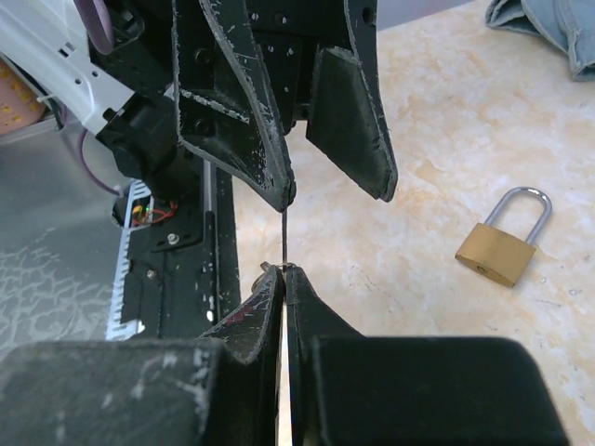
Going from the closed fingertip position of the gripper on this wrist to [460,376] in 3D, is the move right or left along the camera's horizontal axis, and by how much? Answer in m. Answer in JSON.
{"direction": "right", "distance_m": 0.018}

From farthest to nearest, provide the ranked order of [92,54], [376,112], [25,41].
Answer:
[25,41] > [92,54] > [376,112]

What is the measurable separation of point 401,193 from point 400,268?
0.315 feet

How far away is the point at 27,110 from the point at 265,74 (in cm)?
76.9

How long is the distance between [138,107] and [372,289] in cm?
30.9

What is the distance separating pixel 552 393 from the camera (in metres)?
0.284

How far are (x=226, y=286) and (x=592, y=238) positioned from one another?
373mm

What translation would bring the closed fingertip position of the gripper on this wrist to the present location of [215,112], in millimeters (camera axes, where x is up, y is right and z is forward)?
(69, -32, 9)

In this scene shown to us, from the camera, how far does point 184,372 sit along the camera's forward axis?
3.2 centimetres

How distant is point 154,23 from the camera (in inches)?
9.68

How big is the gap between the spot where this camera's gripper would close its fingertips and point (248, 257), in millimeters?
281

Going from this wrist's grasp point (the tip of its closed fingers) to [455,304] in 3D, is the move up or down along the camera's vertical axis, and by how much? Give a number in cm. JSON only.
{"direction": "down", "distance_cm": 5.3}

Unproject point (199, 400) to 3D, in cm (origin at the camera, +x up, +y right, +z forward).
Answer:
(-1.5, -0.8, 3.1)

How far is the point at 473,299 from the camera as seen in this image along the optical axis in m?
0.337

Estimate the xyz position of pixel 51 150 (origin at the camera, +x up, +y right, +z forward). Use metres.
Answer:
(0.135, -0.440, 0.645)

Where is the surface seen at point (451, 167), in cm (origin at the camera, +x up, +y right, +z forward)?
(6.8, 18.1, 42.6)

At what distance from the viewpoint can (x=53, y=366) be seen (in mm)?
32

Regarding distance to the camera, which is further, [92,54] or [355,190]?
[355,190]

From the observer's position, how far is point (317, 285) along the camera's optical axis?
38.4cm

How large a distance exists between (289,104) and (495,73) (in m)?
0.436

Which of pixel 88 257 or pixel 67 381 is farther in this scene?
pixel 88 257

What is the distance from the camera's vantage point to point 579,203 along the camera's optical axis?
36.3cm

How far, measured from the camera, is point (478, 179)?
40.8 cm

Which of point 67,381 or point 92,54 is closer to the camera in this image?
point 67,381

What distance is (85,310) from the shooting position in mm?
431

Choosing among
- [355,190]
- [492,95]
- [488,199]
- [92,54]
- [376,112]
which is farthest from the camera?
[492,95]
